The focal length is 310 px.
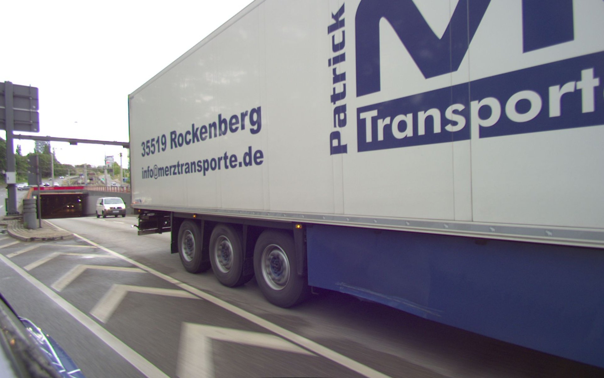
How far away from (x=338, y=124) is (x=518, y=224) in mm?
1754

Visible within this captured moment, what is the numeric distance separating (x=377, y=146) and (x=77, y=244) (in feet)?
34.9

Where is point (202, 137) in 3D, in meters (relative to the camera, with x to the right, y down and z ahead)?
(-1.58, -0.81, 5.23)

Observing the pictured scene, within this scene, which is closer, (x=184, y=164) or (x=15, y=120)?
(x=184, y=164)

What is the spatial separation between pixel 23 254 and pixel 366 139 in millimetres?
9555

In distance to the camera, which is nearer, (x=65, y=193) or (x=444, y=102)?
(x=444, y=102)

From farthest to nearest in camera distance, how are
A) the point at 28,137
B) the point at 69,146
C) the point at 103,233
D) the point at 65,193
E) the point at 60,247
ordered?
1. the point at 65,193
2. the point at 69,146
3. the point at 28,137
4. the point at 103,233
5. the point at 60,247

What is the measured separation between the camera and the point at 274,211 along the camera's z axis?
391cm

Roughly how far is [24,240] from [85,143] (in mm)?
14102

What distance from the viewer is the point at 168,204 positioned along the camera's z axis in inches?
253

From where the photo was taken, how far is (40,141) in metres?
21.1

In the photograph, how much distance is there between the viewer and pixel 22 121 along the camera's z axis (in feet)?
68.3

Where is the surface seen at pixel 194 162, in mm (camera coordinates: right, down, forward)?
(-1795, -427, 5492)

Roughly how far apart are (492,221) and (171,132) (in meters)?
5.68

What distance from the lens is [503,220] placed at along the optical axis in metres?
2.15

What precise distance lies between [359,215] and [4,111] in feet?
85.7

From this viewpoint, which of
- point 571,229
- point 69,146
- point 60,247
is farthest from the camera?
point 69,146

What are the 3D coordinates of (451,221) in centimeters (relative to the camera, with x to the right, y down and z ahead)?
(115, 25, 234)

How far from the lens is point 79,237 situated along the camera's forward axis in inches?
461

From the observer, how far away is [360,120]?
3004 mm

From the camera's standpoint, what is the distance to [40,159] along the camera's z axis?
16.8 meters

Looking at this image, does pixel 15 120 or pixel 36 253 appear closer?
pixel 36 253

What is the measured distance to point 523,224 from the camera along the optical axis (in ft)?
6.81
